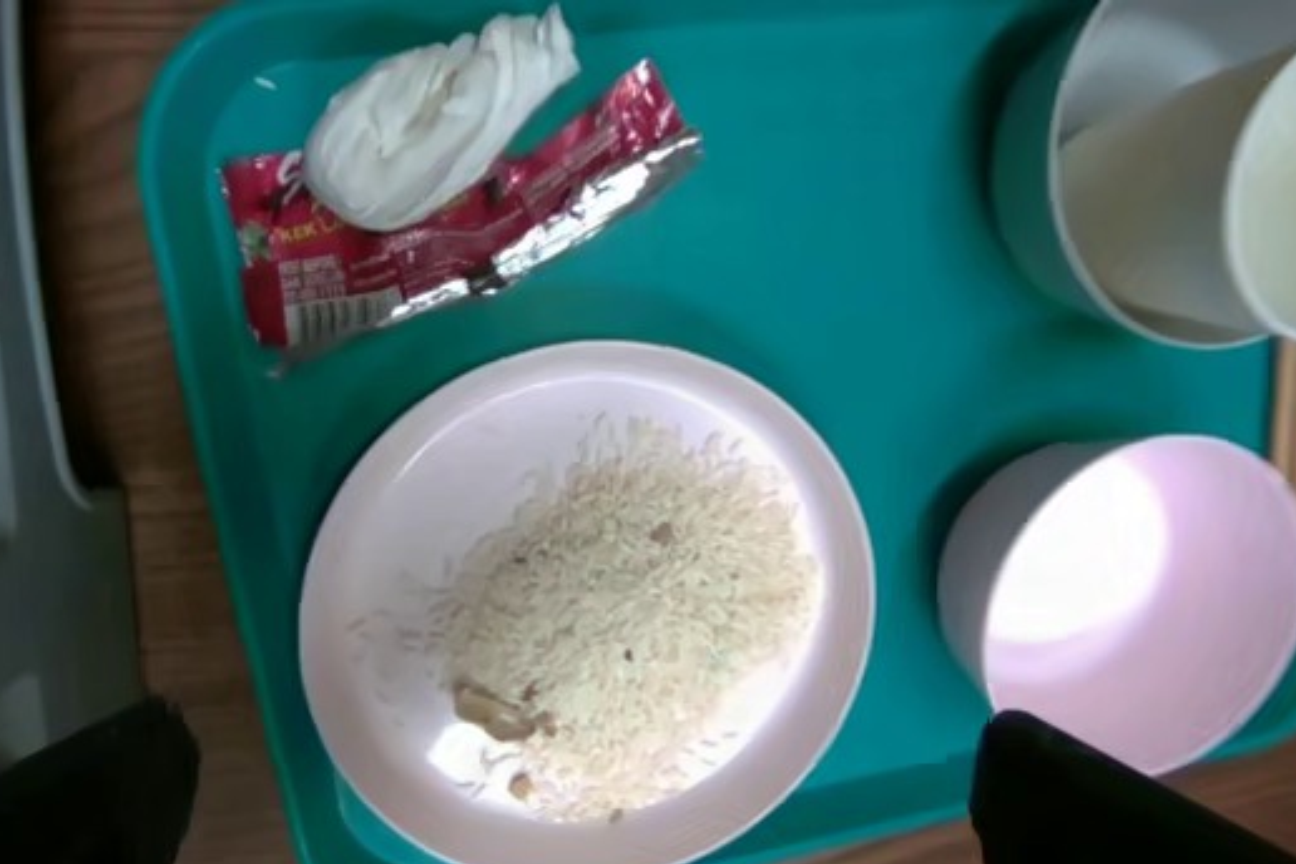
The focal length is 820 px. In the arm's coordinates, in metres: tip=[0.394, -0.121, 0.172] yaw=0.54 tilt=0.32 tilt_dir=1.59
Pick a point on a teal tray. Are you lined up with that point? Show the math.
Teal tray: pixel (862, 330)
Going straight down, the gripper lands at: (497, 470)
Offset right in the picture ~ 0.127 m
Offset up in the picture ~ 0.044 m
Picture right, in the arm's axes = (cos(yaw), sin(yaw)) = (cos(0.54), sin(0.54)) = (0.858, 0.514)
Picture up, in the arm's axes = (-sin(yaw), cos(yaw)) = (-0.514, 0.858)
Move = offset right * picture right + offset up * picture up = 0.127 * (0.858, 0.514) + 0.044 * (-0.514, 0.858) = (0.086, 0.103) m
Goal = tip + move = (0.394, -0.121) + (0.086, 0.103) = (0.480, -0.018) m
Length of the move = sqrt(0.086**2 + 0.103**2) = 0.134 m
Lined up (within 0.02 m)? 0.134 >= 0.02, so no
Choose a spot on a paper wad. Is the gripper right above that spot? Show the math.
Paper wad: pixel (440, 116)
Going straight down, the gripper lands at: (497, 470)
Offset right in the picture ~ -0.014 m
Offset up in the picture ~ 0.101 m
Picture right, in the arm's axes = (cos(yaw), sin(yaw)) = (cos(0.54), sin(0.54)) = (0.858, 0.514)
Picture up, in the arm's axes = (-sin(yaw), cos(yaw)) = (-0.514, 0.858)
Move = offset right * picture right + offset up * picture up = -0.014 * (0.858, 0.514) + 0.101 * (-0.514, 0.858) = (-0.064, 0.079) m
Goal = tip + move = (0.394, -0.121) + (-0.064, 0.079) = (0.330, -0.042) m
Length of the move = sqrt((-0.064)**2 + 0.079**2) = 0.102 m
Lined up (within 0.02 m)? 0.102 >= 0.02, so no
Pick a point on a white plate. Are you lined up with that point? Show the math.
White plate: pixel (413, 506)
Going straight down, the gripper lands at: (497, 470)
Offset right in the picture ~ -0.025 m
Offset up in the picture ~ -0.009 m
Picture right, in the arm's axes = (cos(yaw), sin(yaw)) = (cos(0.54), sin(0.54)) = (0.858, 0.514)
Picture up, in the arm's axes = (-sin(yaw), cos(yaw)) = (-0.514, 0.858)
Move = offset right * picture right + offset up * picture up = -0.025 * (0.858, 0.514) + (-0.009) * (-0.514, 0.858) = (-0.017, -0.021) m
Goal = tip + move = (0.394, -0.121) + (-0.017, -0.021) = (0.377, -0.142) m
Length of the move = sqrt((-0.017)**2 + (-0.021)**2) = 0.027 m
Lined up (within 0.02 m)? 0.027 >= 0.02, so no
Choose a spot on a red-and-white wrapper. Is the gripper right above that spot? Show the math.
Red-and-white wrapper: pixel (513, 229)
Going straight down, the gripper lands at: (497, 470)
Offset right in the picture ~ 0.005 m
Offset up in the picture ~ 0.072 m
Picture right, in the arm's axes = (cos(yaw), sin(yaw)) = (cos(0.54), sin(0.54)) = (0.858, 0.514)
Picture up, in the arm's axes = (-sin(yaw), cos(yaw)) = (-0.514, 0.858)
Move = offset right * picture right + offset up * picture up = 0.005 * (0.858, 0.514) + 0.072 * (-0.514, 0.858) = (-0.033, 0.064) m
Goal = tip + move = (0.394, -0.121) + (-0.033, 0.064) = (0.361, -0.057) m
Length of the move = sqrt((-0.033)**2 + 0.064**2) = 0.072 m
Lined up (within 0.02 m)? 0.072 >= 0.02, so no
